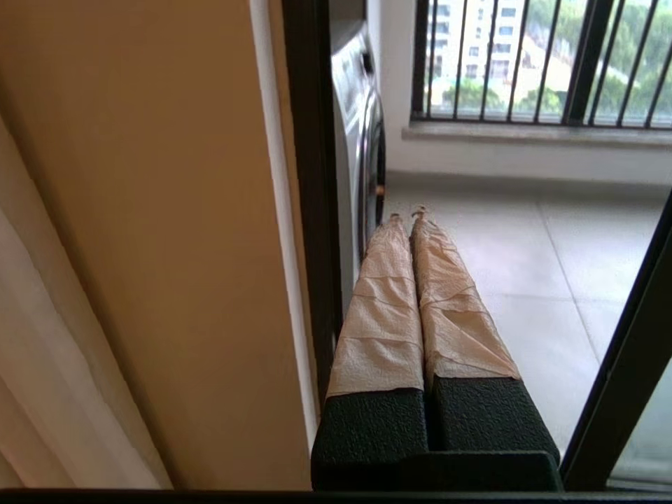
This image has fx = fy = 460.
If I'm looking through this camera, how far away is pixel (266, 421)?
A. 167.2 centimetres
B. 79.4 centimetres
B.
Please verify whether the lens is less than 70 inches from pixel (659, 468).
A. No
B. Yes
B.
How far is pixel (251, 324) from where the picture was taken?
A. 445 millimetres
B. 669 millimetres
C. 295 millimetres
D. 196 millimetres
B.
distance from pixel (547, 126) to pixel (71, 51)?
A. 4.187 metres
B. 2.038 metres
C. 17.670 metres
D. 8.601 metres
B.
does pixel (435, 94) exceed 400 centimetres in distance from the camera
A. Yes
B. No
B.
